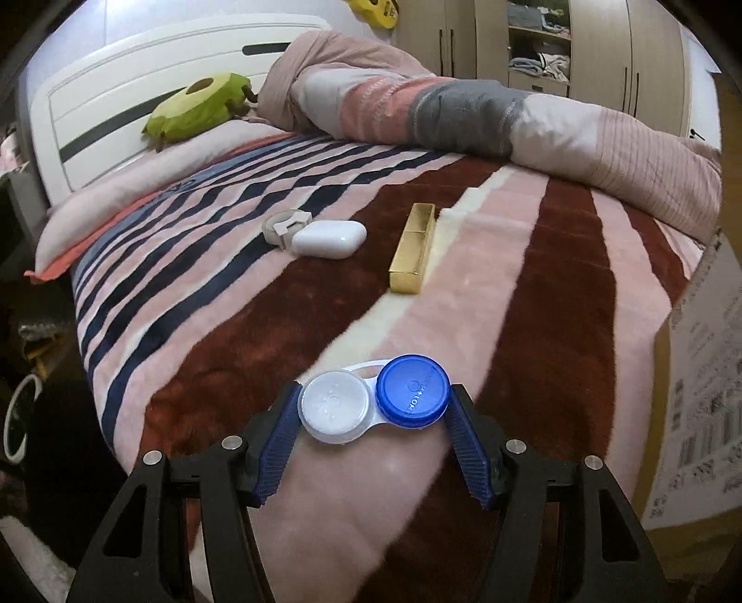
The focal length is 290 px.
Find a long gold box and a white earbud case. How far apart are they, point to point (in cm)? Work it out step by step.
Long gold box: at (413, 248), depth ≈ 18.5 cm
White earbud case: at (329, 239), depth ≈ 20.1 cm
Gap across the image ≈ 5.9 cm
Depth gap = 20.1 − 18.5 = 1.6 cm
Total distance = √(gap across the image² + depth gap²) = √(5.9² + 1.6²) = 6.1 cm
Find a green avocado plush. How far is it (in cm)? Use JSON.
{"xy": [200, 109], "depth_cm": 48.5}
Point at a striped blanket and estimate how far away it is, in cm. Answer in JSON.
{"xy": [557, 288], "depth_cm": 15.9}
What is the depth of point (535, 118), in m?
0.312
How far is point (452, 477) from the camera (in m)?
0.097
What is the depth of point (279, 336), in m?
0.159
